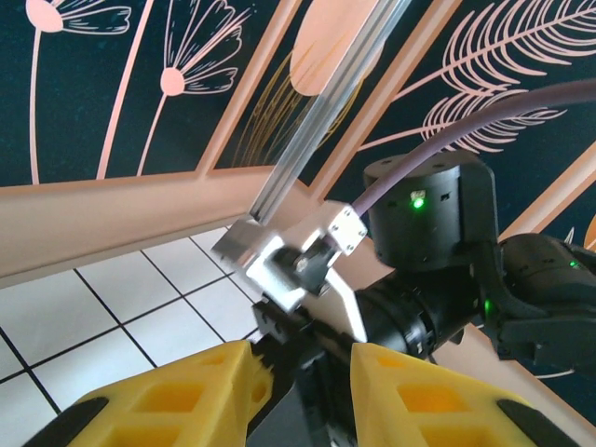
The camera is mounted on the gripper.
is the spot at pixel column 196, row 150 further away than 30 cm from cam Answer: yes
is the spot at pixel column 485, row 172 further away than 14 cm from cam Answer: yes
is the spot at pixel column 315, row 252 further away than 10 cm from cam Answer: yes
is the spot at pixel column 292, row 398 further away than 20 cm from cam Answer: no
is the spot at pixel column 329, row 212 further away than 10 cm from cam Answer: yes
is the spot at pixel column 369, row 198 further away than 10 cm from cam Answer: yes
